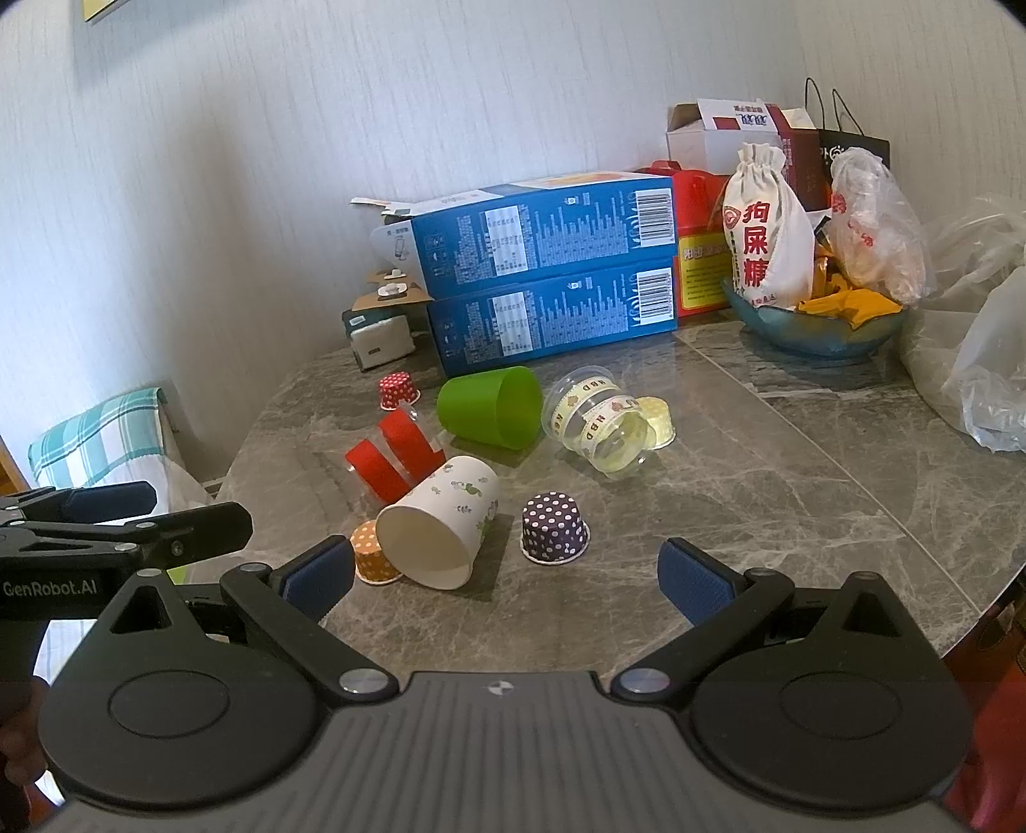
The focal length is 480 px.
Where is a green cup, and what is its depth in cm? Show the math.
Pixel: (493, 406)
Edges: (484, 443), (493, 370)
Span in pixels = sqrt((493 - 484)^2 + (443 - 370)^2) = 74 px
Physical span: about 6.4 cm
Depth = focal length * physical span / span in pixels = 480 * 6.4 / 74 = 41.5 cm
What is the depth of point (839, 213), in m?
0.384
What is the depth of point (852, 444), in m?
0.339
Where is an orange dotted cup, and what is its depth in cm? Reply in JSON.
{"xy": [376, 571], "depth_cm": 31.9}
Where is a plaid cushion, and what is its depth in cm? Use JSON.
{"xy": [115, 432], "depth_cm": 66.1}
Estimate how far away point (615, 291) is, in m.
0.553
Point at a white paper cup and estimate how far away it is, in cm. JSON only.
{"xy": [433, 533], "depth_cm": 28.7}
